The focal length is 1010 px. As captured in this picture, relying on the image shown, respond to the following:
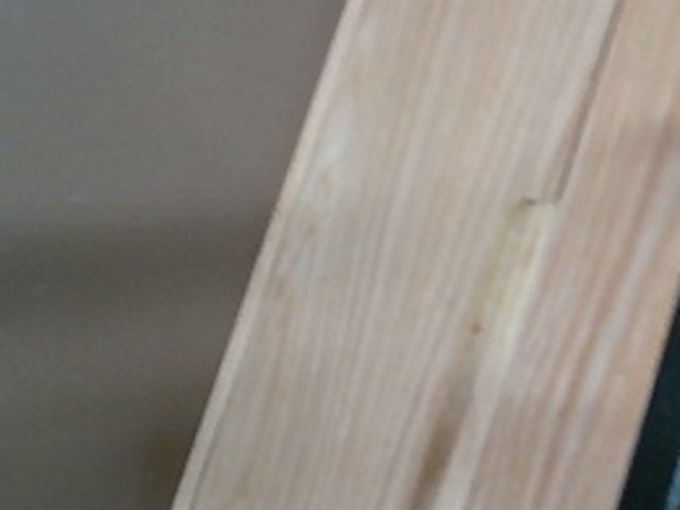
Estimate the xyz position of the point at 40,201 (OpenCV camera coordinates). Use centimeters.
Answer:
(-10.7, -2.0, 37.2)

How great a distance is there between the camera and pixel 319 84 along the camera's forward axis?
417 millimetres

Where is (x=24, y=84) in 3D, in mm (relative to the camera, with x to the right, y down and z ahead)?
(-110, -60, 362)

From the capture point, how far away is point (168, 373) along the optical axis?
0.407 metres

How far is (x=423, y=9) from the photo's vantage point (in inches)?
14.18

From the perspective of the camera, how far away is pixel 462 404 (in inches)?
11.11

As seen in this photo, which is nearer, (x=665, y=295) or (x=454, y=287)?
(x=665, y=295)

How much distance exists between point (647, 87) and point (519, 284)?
2.50 inches

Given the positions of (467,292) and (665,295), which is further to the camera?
(467,292)

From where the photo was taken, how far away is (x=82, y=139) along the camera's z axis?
375mm

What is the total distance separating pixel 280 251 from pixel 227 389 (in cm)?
5.9

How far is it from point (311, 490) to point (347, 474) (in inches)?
0.81

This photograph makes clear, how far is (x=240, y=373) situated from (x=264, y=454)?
1.65 inches

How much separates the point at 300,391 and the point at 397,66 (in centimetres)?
12.2

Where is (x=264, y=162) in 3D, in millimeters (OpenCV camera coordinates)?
(-30, -38, 412)

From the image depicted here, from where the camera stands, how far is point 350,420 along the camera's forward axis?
32.8cm

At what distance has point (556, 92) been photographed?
282 mm

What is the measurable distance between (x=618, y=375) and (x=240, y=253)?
211 millimetres

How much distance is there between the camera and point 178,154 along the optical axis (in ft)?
1.293

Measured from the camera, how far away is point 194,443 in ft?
1.371
